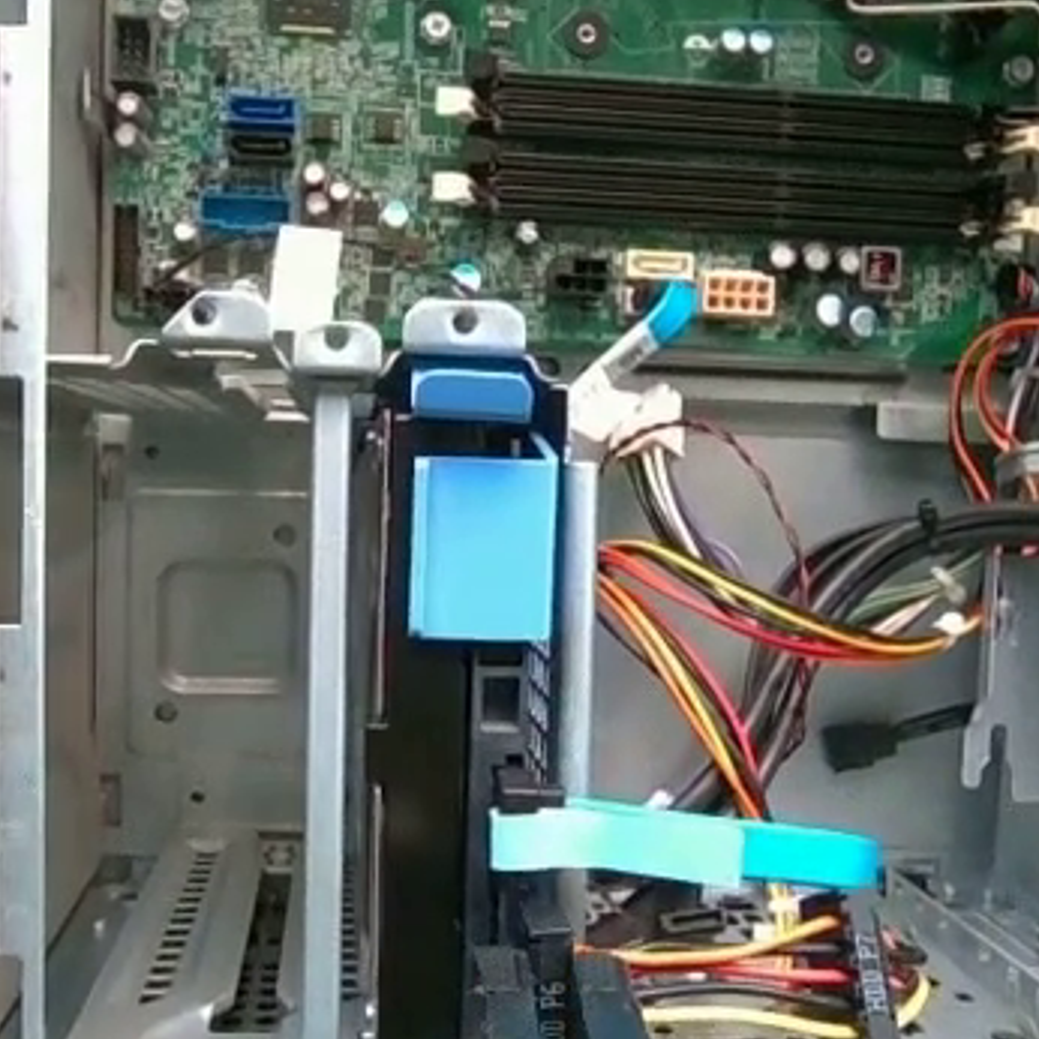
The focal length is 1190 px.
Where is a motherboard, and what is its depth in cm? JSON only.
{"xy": [539, 49], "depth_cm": 30.3}
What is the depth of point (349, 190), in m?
0.292
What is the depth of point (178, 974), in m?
0.227
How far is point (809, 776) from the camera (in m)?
0.339
